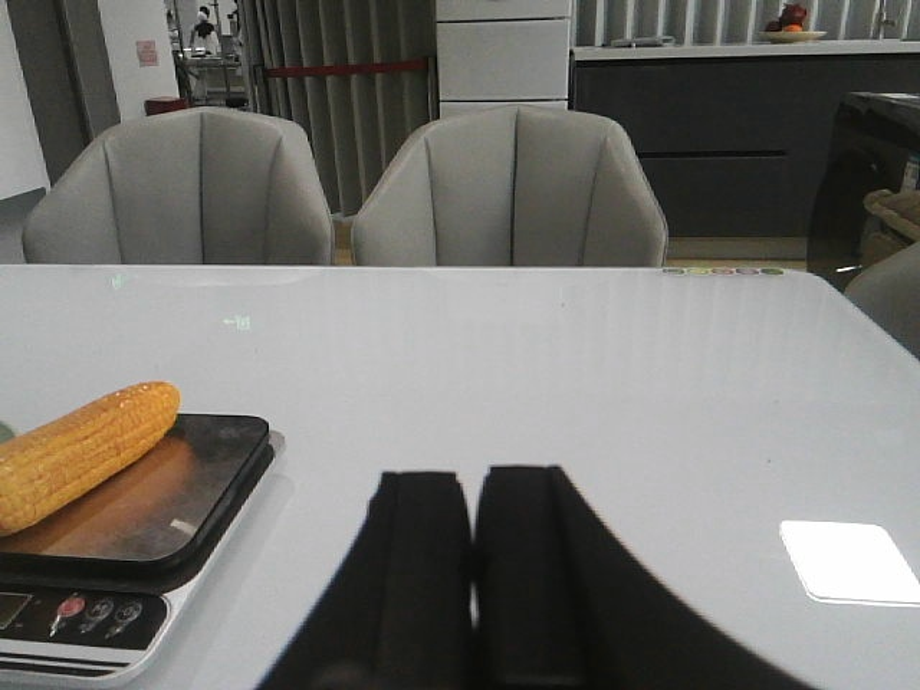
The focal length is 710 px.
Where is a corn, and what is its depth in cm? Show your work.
Location: (52, 463)
Endpoints: (67, 415), (99, 484)
Size in pixels = √((99 − 67)² + (484 − 415)²) = 76 px
Physical size ≈ 4.3 cm
Distance = focal length × physical size / size in pixels = 710 × 4.3 / 76 = 40.2 cm
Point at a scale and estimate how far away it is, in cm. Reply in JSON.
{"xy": [101, 578], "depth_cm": 34.8}
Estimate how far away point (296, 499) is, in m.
0.44
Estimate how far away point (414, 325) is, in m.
0.71
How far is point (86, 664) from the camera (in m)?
0.30
